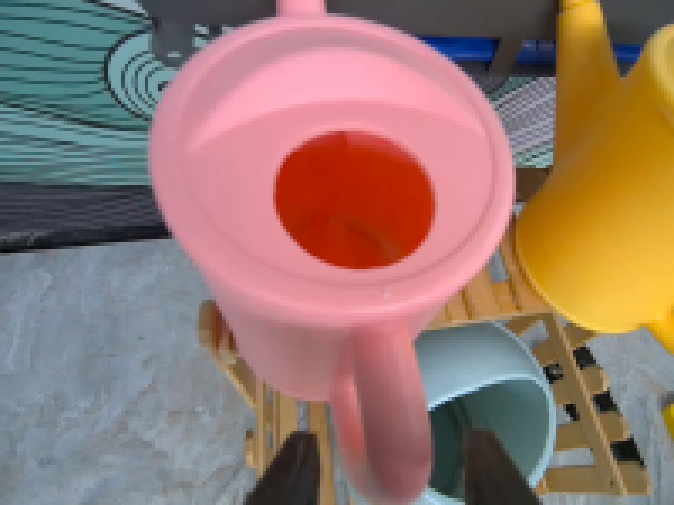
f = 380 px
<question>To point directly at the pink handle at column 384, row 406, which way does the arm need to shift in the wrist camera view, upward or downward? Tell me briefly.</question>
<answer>Up, as the camera sees it.</answer>
